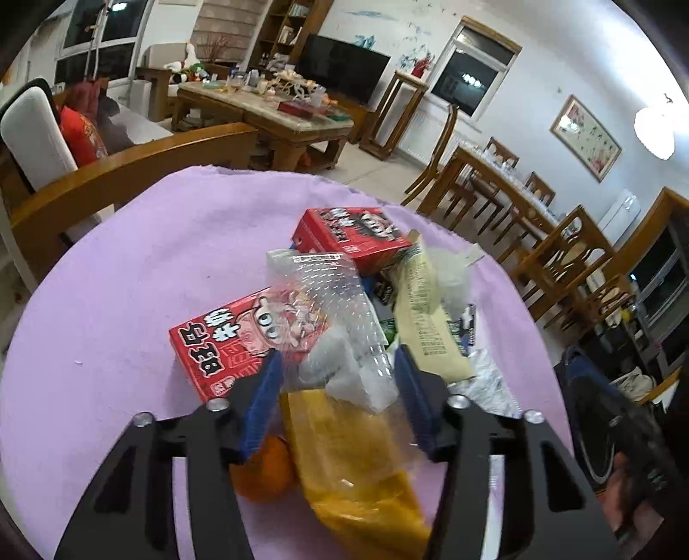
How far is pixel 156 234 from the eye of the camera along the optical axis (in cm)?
19.7

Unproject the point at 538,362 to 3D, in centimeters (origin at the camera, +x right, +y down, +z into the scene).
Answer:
(26.0, 9.7, 26.7)

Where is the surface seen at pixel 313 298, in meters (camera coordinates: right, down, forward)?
(-0.014, 0.005, 0.145)

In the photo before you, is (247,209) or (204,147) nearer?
(247,209)

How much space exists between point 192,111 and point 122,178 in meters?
1.841

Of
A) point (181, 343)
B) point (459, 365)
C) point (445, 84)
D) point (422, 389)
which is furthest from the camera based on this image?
point (445, 84)

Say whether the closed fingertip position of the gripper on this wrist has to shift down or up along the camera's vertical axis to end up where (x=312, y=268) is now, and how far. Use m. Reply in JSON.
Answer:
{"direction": "up", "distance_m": 0.046}

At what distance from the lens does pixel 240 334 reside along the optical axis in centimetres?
13.6

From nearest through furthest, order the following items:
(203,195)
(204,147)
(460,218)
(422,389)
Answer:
(422,389) < (203,195) < (204,147) < (460,218)

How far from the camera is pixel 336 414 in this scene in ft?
0.370

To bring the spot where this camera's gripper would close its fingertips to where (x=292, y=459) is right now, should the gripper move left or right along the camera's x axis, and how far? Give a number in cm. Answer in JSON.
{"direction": "left", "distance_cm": 2.2}

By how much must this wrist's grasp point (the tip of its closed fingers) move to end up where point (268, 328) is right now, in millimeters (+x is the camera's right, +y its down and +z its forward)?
(-39, -12, 13)

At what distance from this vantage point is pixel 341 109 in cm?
266.7

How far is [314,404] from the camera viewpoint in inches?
4.56

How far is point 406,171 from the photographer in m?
2.882

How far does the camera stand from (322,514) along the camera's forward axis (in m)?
0.084

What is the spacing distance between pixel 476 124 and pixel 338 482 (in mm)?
3624

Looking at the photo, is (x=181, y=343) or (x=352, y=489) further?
(x=181, y=343)

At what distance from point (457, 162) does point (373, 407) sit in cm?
187.0

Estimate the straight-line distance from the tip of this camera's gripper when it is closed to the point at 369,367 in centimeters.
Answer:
1.7

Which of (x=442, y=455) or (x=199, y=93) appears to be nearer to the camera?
(x=442, y=455)

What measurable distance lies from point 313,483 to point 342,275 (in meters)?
0.112

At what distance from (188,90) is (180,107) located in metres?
0.222

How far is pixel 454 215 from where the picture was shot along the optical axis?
253.8 centimetres

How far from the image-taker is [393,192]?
2.307m

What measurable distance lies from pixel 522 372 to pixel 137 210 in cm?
46.3

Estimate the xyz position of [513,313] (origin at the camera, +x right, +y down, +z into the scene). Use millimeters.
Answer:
(247, 35, 317)
